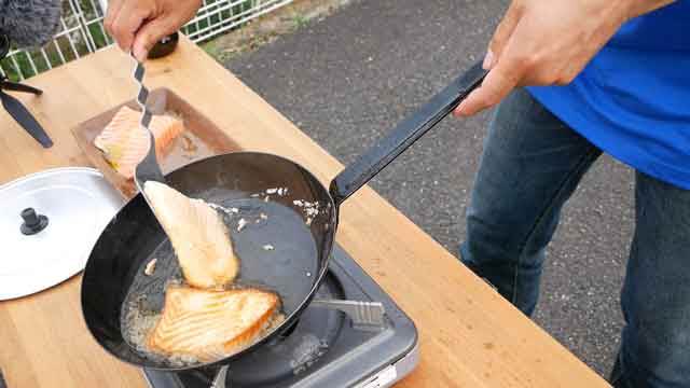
### Estimate the distance between the camera and the frying pan.
around 89.9 centimetres

### I'd like to know which is nearer the camera: the metal spatula or the black frying pan handle at pixel (404, 135).
the black frying pan handle

### Need the farther of the salmon fillet at pixel (210, 321) and the spot at pixel (357, 209) from the camera.
the spot at pixel (357, 209)

### Is the spot at pixel (237, 179) further back in the scene than the spot at pixel (202, 141)?
no

### How far back from the lens is the spot at pixel (273, 176)?
around 91.5 centimetres

